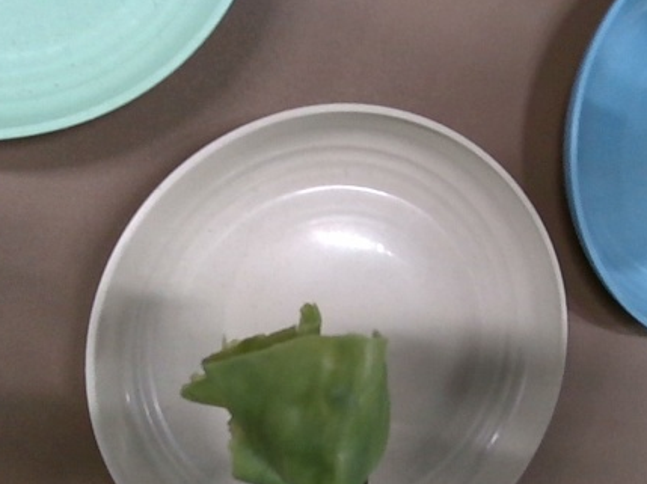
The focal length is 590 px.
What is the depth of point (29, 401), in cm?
21.8
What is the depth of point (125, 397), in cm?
21.3
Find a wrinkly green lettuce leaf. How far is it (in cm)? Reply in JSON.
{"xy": [303, 394], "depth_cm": 12.9}
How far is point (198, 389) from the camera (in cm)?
14.0
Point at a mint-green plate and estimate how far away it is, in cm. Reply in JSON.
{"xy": [29, 24], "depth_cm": 19.4}
